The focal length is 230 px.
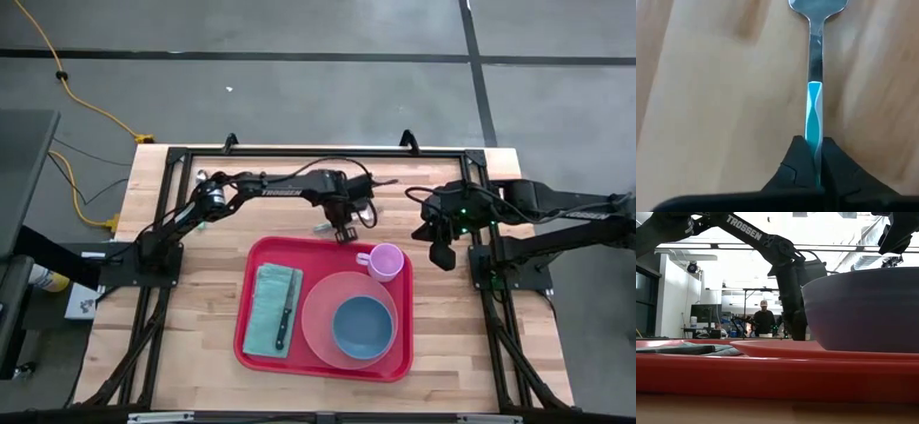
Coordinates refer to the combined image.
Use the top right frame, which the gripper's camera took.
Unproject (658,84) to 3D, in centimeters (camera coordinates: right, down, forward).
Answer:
(-5.9, -1.1, 12.0)

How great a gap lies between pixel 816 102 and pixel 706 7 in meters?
0.07

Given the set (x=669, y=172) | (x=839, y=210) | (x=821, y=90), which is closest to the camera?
(x=839, y=210)

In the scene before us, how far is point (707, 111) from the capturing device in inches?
4.65

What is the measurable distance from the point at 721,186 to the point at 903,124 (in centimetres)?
9.9

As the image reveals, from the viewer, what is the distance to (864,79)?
0.357ft

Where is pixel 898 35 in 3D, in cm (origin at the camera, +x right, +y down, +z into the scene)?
(5.9, -3.5, 10.6)

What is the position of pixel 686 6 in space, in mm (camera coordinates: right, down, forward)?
(-43, -48, 115)

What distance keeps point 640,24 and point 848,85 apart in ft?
0.35

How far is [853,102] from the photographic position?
110 mm

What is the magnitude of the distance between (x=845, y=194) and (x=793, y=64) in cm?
6.9

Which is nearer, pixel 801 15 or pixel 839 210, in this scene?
pixel 839 210

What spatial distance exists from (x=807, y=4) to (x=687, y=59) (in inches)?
2.52

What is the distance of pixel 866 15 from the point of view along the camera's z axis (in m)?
0.11

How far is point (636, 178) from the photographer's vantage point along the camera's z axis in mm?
125

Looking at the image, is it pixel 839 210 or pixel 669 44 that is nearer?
pixel 839 210

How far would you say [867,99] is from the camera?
0.359 ft

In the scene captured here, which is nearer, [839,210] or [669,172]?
[839,210]

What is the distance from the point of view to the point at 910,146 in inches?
4.29

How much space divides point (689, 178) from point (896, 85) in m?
0.12

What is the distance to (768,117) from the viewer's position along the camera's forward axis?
0.12 metres

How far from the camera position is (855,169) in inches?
2.76

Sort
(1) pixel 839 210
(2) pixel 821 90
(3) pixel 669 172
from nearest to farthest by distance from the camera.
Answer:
(1) pixel 839 210 → (2) pixel 821 90 → (3) pixel 669 172
